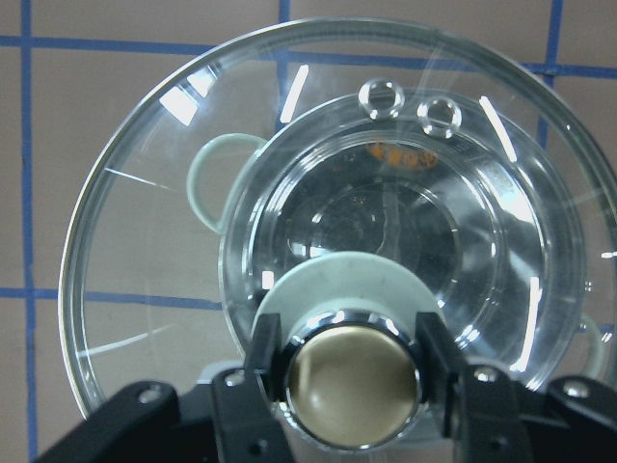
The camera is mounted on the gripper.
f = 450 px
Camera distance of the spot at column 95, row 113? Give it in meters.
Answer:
0.418 m.
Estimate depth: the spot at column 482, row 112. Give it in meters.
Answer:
About 0.175 m.
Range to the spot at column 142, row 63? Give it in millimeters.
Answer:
The camera is 412 mm from the spot at column 142, row 63.
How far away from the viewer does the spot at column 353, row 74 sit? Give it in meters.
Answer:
Roughly 0.405 m from the viewpoint.
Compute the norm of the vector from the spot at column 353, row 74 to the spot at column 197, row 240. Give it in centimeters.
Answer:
The distance is about 20.9 cm.
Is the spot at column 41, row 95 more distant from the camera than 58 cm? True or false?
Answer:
false
